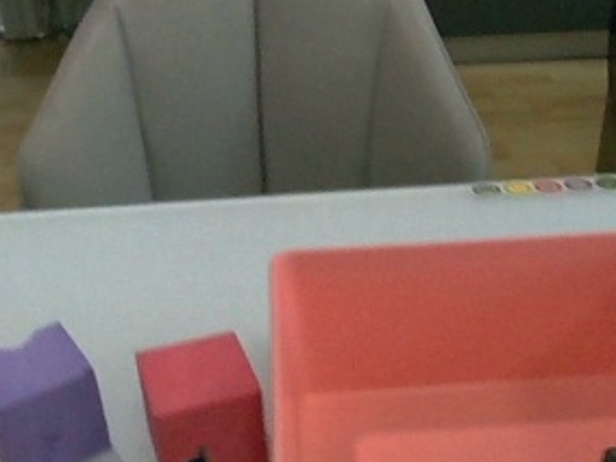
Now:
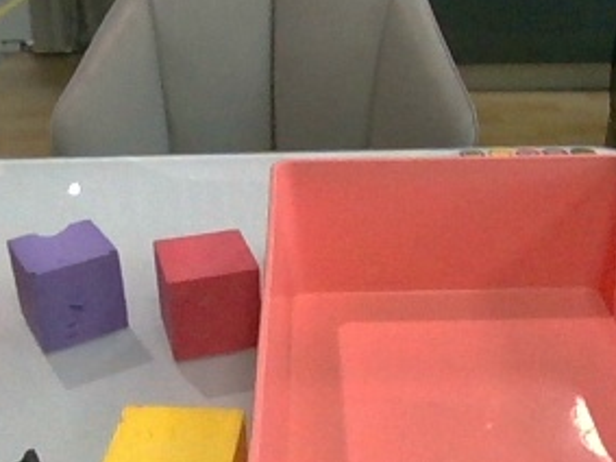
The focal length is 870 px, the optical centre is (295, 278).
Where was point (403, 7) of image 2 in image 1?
[401, 19]
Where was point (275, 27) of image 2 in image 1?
[260, 44]
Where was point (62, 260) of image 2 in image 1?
[29, 386]
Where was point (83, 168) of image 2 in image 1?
[54, 225]
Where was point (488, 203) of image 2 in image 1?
[524, 289]
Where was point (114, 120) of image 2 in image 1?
[87, 160]
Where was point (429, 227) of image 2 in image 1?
[456, 318]
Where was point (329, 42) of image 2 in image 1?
[321, 59]
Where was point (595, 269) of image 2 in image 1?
out of view
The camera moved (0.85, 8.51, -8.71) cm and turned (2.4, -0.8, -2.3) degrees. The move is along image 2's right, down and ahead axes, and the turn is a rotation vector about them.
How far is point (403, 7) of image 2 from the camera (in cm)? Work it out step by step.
Same point in image 1: (401, 19)
Lens distortion: small
Corrected for the turn = (401, 19) rotated by (-2.4, 0.8, 2.3) degrees = (422, 62)
Shift in y = 62 - 7 = 55 px
Pixels from centre = 62 - 278 = -216 px
Depth = (focal length * move down - pixels from centre * move ahead) / shift = (870 * 8.51 - (-216) * (-8.71)) / 55 = (7403.7 - 1881.36) / 55 = 5522.34 / 55 = 100.4 cm
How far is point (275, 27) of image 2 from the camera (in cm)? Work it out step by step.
Same point in image 1: (260, 44)
Lens distortion: small
Corrected for the turn = (260, 44) rotated by (-2.4, 0.8, 2.3) degrees = (281, 82)
Shift in y = 82 - 27 = 55 px
Pixels from centre = 82 - 278 = -196 px
Depth = (focal length * move down - pixels from centre * move ahead) / shift = (870 * 8.51 - (-196) * (-8.71)) / 55 = (7403.7 - 1707.16) / 55 = 5696.54 / 55 = 103.6 cm
